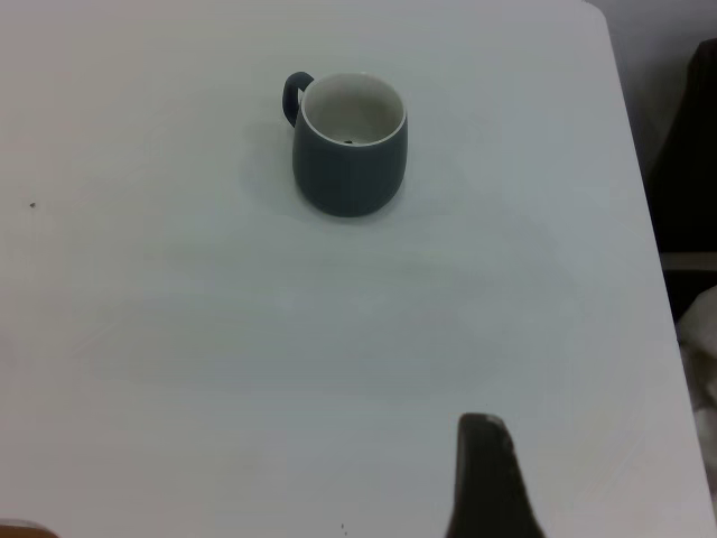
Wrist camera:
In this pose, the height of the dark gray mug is 8.6 centimeters.
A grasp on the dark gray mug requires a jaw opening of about 8.6 centimeters.
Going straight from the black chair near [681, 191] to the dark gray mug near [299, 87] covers 52.0 centimeters.
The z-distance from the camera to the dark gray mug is 53.9 centimeters.
